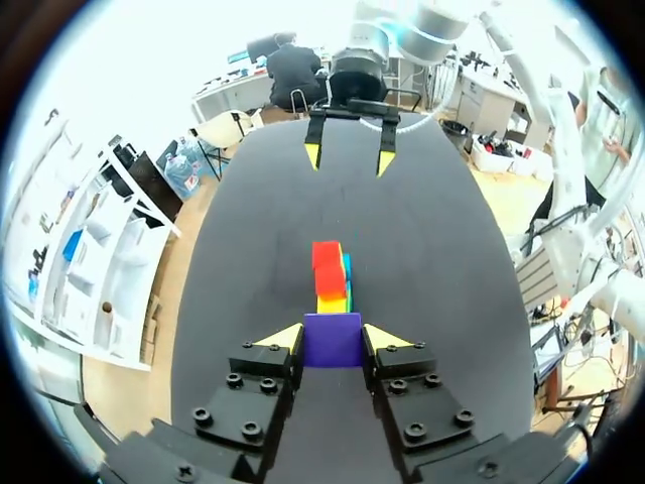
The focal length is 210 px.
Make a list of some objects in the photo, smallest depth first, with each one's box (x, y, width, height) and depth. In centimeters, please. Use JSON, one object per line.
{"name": "red cube", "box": [314, 263, 32, 36], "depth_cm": 22.1}
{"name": "yellow cube", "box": [317, 296, 30, 18], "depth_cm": 23.4}
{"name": "red cube", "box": [312, 241, 30, 29], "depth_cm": 23.8}
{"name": "white chair", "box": [191, 109, 73, 70], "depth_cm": 129.2}
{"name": "white storage box", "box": [472, 135, 42, 37], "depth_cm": 138.8}
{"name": "clear plastic water bottle", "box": [164, 154, 35, 46], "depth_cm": 152.5}
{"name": "white desk", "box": [191, 48, 231, 76], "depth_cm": 232.2}

